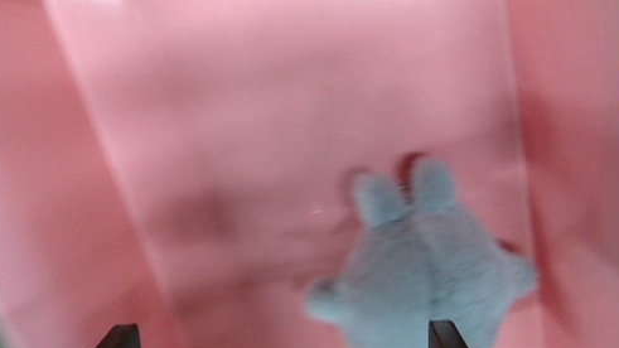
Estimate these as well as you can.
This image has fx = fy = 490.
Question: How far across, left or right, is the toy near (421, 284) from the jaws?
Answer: right 60 millimetres

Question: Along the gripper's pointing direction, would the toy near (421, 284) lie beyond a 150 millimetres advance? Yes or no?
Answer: no

